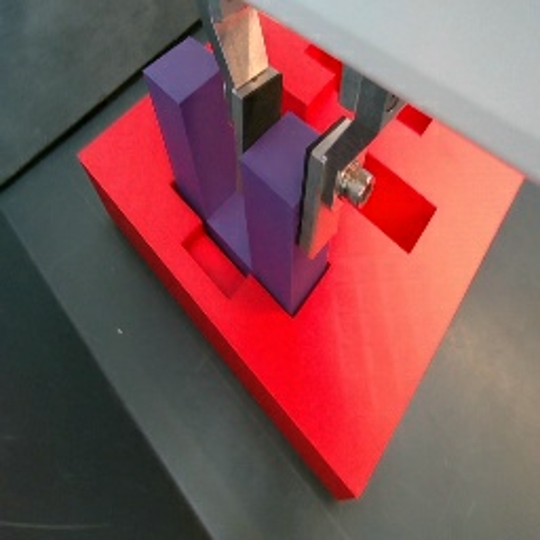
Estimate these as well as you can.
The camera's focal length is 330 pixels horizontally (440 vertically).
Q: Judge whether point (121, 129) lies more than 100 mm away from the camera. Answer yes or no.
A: yes
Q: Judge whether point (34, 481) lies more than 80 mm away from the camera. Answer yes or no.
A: yes
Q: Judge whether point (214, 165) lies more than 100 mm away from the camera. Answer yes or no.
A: yes
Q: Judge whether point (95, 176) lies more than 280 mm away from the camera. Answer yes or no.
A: no
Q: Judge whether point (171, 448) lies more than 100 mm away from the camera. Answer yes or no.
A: yes
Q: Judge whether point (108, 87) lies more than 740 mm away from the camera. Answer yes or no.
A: no
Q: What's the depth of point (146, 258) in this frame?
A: 235 mm
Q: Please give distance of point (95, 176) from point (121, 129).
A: 33 mm
